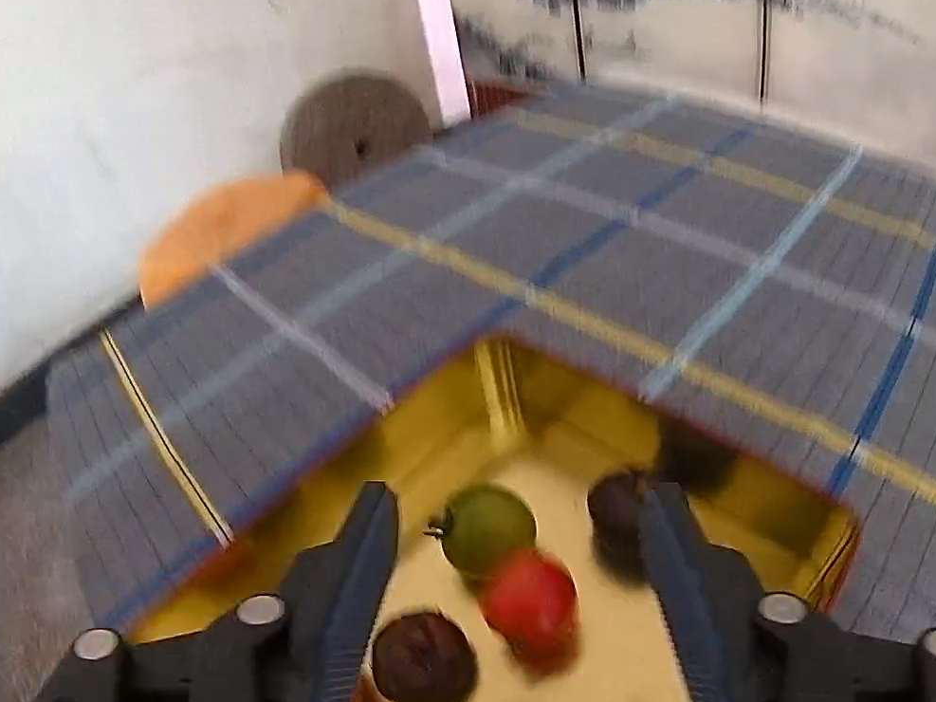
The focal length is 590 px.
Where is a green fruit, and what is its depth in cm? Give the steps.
Position in the image: (483, 522)
Endpoints: (444, 554), (521, 500)
Size in pixels = √((521 - 444)² + (554 - 500)²) = 94 px
Real size ≈ 3.5 cm
Depth = focal length · real size / size in pixels = 590 · 3.5 / 94 = 22.0 cm
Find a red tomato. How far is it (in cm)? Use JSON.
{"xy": [530, 599], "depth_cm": 17.8}
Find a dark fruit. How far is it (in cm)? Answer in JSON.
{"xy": [425, 658], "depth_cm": 17.6}
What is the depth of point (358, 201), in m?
0.47
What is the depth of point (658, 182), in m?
0.43
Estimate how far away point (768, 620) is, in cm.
6.5
